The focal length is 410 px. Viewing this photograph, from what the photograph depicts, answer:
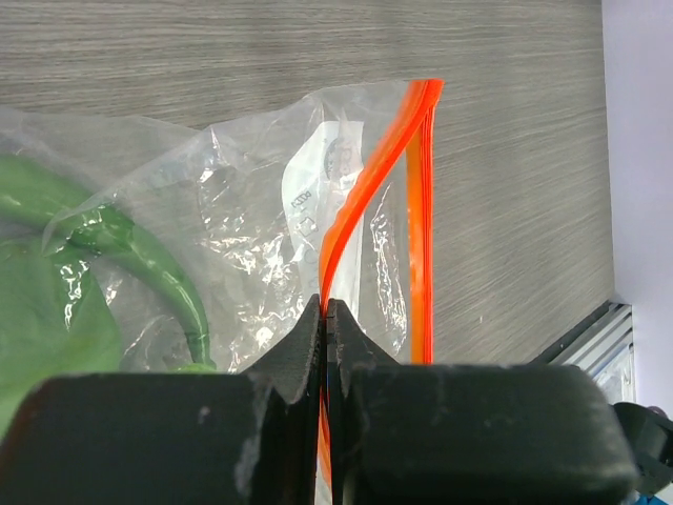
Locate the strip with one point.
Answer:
(421, 210)

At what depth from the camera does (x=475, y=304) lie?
0.46 metres

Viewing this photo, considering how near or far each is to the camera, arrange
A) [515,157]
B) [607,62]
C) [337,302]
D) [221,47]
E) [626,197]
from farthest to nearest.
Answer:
[626,197], [607,62], [515,157], [221,47], [337,302]

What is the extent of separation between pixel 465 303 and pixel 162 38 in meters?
0.36

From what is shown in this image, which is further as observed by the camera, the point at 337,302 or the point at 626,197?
the point at 626,197

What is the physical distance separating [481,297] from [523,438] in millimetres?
457

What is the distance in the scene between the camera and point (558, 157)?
1.773 ft

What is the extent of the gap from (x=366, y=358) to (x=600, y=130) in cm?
67.5

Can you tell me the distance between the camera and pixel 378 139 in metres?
0.36

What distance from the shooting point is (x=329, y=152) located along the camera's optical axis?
329 mm

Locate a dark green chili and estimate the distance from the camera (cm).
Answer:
[158, 263], 26.0 cm

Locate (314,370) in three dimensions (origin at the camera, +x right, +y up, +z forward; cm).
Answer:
(-0.5, -2.3, 8.3)

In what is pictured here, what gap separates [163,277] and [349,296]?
150 mm

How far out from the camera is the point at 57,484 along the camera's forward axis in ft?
0.09

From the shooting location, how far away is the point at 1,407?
0.697 ft

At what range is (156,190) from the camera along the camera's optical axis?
0.855 feet

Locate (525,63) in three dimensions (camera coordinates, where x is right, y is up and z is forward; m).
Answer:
(0.221, 0.225, 0.481)

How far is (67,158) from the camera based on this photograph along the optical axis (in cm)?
23.2

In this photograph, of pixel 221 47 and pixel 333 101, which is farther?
pixel 333 101
